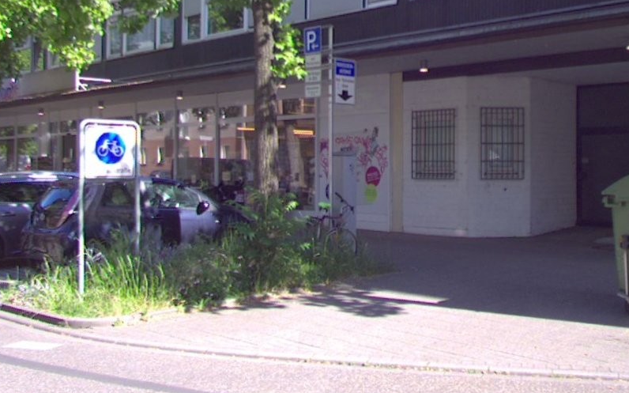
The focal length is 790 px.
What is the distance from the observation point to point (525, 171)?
1595 centimetres

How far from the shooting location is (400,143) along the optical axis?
17.5 metres

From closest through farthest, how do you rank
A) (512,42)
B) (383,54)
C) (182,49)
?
(512,42) → (383,54) → (182,49)

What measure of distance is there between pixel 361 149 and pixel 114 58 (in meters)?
12.2

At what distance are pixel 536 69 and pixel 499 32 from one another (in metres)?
1.17

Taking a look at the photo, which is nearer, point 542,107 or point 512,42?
point 512,42

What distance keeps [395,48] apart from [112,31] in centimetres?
778

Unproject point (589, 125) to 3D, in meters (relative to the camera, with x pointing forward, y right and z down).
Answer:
(16.96, 6.16, -1.53)

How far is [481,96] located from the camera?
15980 mm

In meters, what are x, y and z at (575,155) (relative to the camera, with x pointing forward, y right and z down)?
(17.15, 5.87, -0.89)

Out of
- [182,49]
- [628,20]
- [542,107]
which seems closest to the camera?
[628,20]

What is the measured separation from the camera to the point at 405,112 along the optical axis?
56.7ft

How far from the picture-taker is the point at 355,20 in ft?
60.5

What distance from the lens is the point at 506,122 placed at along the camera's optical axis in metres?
16.1

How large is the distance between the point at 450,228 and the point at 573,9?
5051 mm

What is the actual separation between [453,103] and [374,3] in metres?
3.45

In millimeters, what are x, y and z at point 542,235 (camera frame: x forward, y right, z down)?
(16281, 4831, 804)

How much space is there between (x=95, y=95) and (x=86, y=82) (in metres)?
2.01

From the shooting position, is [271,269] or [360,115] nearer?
[271,269]

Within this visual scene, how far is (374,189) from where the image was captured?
1795 centimetres

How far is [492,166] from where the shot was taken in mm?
16091

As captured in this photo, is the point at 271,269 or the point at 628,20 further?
the point at 628,20

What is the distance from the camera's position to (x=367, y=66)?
16.2 meters
